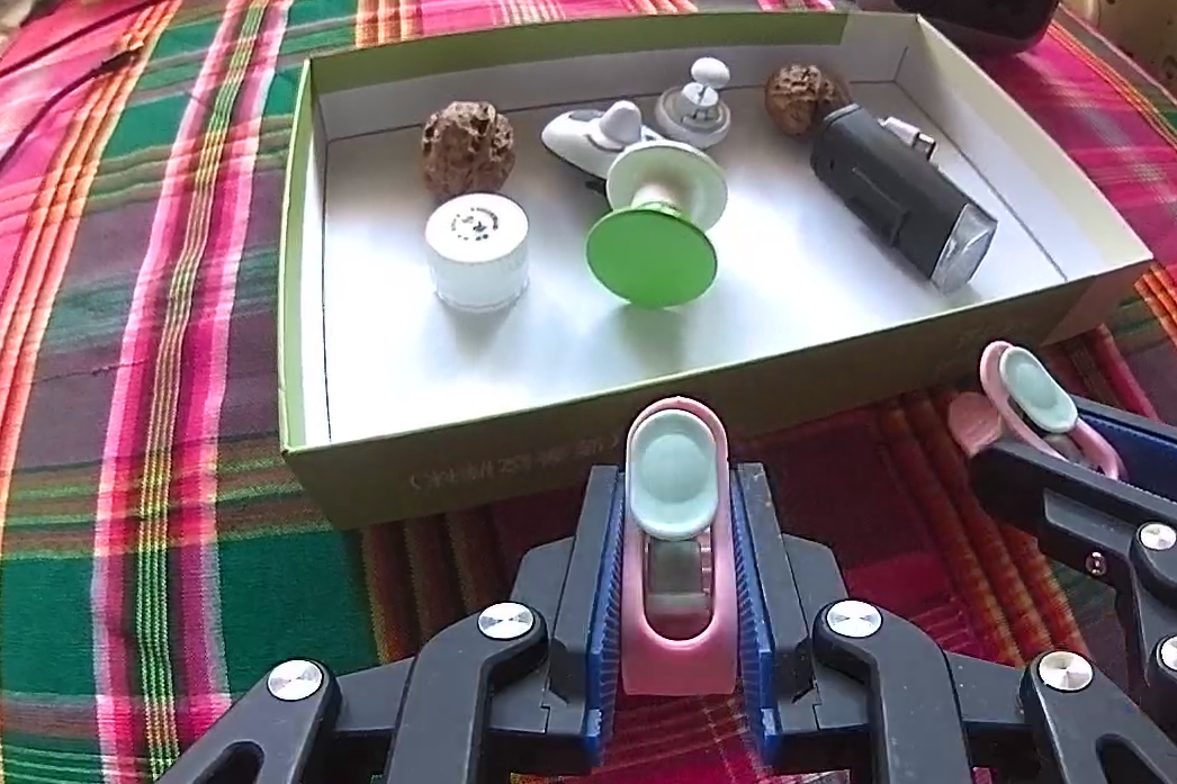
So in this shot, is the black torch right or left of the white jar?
Right
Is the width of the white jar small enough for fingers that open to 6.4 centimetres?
Yep
